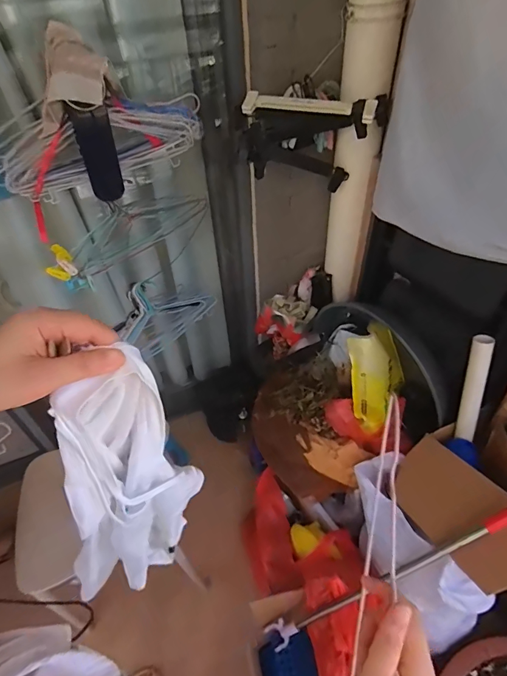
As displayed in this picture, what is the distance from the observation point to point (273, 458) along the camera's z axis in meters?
1.060

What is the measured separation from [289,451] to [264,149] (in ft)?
2.400

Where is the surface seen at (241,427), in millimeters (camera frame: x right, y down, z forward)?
(-43, 309, 1365)

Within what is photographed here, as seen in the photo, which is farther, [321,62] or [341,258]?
[341,258]

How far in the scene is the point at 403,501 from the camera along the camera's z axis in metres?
0.854

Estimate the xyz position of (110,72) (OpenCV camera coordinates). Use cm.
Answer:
(-25.6, -47.4, 70.7)

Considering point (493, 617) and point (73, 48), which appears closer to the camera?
point (73, 48)

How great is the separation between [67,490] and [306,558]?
75.3 cm

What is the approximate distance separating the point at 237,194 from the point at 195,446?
935 mm

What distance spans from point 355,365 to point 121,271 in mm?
648

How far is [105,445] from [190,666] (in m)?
1.097

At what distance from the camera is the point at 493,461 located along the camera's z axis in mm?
834

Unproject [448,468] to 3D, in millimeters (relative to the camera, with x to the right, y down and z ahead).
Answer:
(407, 272, 828)

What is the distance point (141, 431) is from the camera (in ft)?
1.234

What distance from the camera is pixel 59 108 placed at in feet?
2.343

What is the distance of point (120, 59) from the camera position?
1.677 meters

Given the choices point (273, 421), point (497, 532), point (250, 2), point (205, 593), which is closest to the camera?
point (497, 532)

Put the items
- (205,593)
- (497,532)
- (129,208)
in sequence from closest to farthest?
1. (497,532)
2. (129,208)
3. (205,593)

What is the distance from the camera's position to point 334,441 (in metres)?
0.998

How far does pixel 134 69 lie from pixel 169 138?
143.5 centimetres

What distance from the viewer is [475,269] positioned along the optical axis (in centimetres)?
91.0

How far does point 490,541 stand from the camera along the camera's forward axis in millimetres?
685

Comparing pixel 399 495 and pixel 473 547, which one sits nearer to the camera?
pixel 473 547
